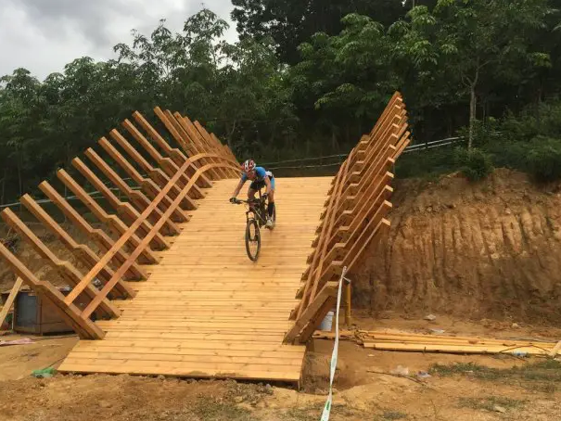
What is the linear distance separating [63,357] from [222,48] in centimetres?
1166

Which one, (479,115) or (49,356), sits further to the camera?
(479,115)

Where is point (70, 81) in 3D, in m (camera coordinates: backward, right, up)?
(-17.07, -6.81, 4.20)

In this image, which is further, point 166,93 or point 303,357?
point 166,93

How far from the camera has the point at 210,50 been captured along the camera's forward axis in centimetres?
1633

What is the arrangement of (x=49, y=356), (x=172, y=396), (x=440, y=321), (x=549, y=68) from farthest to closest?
(x=549, y=68) → (x=440, y=321) → (x=49, y=356) → (x=172, y=396)

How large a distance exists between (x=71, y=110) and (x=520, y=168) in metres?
12.8

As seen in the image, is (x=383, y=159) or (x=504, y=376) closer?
(x=504, y=376)

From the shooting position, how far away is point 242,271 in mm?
7776

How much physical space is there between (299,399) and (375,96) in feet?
38.5

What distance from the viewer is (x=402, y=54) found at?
14.0 metres

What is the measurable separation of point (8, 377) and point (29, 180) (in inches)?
680

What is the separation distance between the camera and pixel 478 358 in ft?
23.7

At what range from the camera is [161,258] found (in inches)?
331

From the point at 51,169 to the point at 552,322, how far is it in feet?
60.9

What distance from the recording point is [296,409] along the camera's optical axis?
15.4 ft

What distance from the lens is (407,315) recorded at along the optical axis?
10.8 meters

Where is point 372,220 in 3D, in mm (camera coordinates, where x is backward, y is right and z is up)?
(-6237, 1081, -116)

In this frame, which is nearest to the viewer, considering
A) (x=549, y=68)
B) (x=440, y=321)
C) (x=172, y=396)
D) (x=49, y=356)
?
(x=172, y=396)

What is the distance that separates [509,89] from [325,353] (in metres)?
13.4

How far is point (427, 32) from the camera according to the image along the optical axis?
47.4 feet

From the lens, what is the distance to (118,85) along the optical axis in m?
16.6

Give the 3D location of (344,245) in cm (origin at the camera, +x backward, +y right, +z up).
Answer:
(-620, 75, -41)
